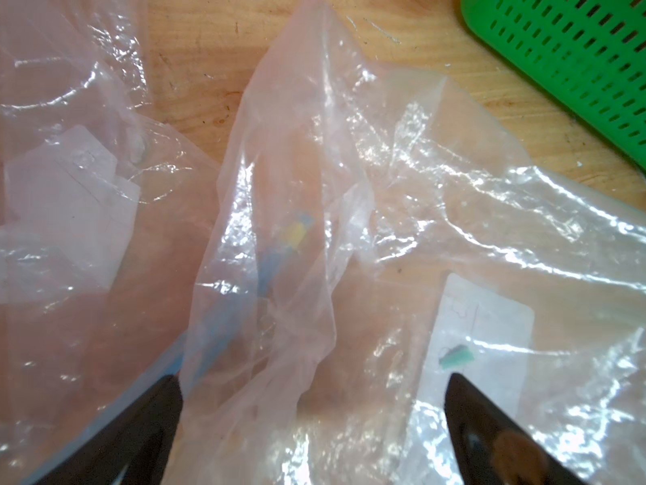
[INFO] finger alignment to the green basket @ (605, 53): 7 in to the right and 4 in up.
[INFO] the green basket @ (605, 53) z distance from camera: 6 in.
